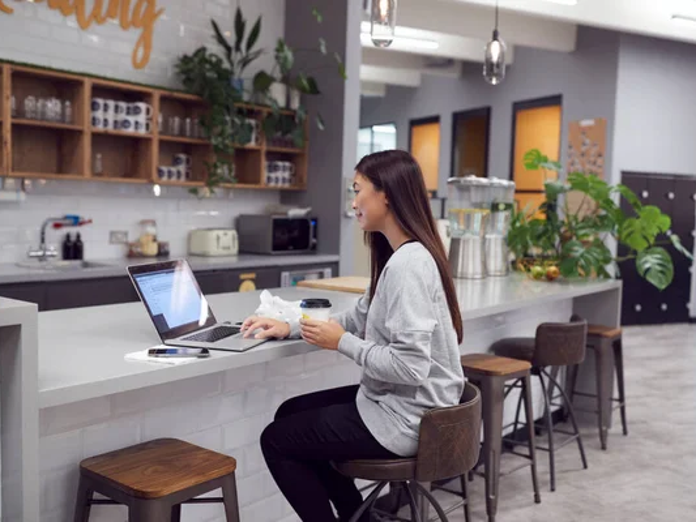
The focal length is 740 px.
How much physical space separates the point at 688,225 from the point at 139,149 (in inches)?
253

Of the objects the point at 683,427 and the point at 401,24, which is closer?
the point at 683,427

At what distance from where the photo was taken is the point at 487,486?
3.15 metres

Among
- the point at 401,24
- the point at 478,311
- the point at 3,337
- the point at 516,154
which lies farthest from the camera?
the point at 516,154

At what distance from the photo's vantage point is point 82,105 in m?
4.60

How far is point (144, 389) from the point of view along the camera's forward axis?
2163 mm

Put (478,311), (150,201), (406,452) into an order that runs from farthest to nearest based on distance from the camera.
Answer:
(150,201)
(478,311)
(406,452)

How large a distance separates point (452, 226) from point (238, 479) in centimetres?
227

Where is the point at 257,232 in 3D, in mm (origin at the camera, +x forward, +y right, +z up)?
(5701, -697, 217)

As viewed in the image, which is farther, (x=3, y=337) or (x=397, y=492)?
(x=397, y=492)

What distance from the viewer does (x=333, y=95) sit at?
593 centimetres

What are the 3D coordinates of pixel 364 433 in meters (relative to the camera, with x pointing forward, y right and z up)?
(2.00, 0.05, -0.47)

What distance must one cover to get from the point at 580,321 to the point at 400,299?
211cm

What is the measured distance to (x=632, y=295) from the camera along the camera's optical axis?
8.26 m

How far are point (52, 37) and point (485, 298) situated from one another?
3.30 metres

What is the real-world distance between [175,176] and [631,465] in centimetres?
355

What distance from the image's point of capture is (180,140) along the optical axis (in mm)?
5221

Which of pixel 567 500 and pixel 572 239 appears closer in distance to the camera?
pixel 567 500

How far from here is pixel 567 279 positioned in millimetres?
4470

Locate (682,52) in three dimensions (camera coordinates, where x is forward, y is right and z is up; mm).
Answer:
(8314, 3793, 2363)

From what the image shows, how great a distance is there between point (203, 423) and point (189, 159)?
3.49m

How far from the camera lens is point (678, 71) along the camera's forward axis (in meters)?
8.31

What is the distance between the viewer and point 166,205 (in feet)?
18.2
